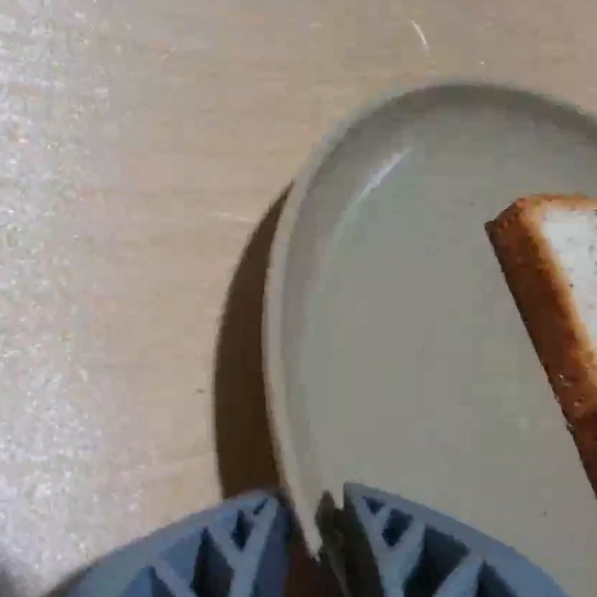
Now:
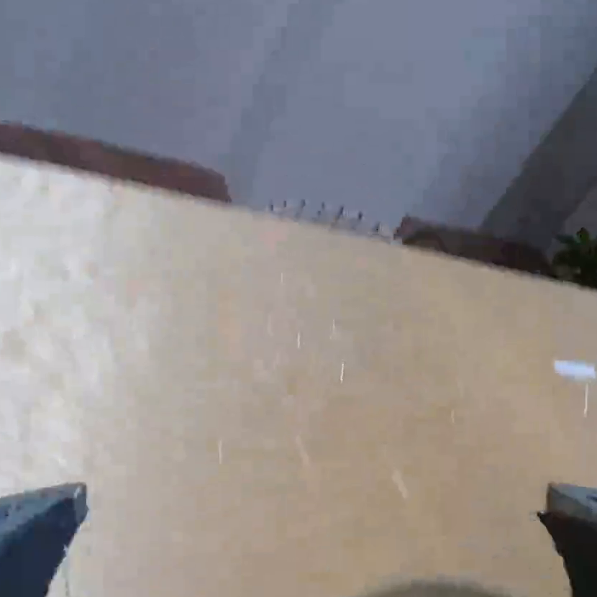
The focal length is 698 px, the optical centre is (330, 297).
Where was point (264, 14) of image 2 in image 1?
out of view
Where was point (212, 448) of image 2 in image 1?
out of view
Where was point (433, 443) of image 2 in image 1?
[464, 7]
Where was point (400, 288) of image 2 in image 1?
out of view
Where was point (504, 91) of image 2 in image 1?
out of view
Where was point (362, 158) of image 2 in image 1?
out of view
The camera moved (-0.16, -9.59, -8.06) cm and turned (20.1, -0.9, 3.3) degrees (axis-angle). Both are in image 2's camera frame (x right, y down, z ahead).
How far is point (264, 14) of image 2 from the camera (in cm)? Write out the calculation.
Same point in image 1: out of view, so can't triangulate
Depth ≈ 167.7 cm
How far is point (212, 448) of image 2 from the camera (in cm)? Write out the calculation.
Same point in image 1: out of view, so can't triangulate
Depth ≈ 30.3 cm
